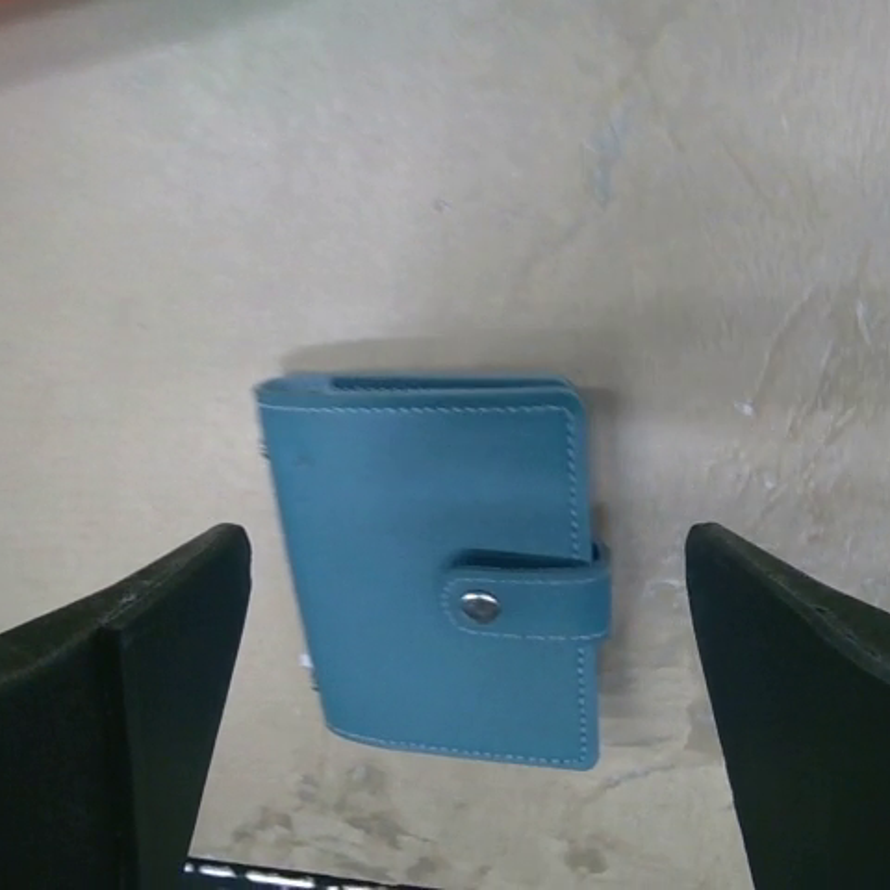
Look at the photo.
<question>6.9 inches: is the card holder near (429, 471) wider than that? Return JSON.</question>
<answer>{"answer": false}</answer>
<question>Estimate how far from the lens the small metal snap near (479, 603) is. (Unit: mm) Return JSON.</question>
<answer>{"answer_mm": 191}</answer>
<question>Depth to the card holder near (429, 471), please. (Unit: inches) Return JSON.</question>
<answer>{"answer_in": 7.2}</answer>
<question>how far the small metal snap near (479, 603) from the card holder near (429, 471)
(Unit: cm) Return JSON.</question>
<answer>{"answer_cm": 3.4}</answer>
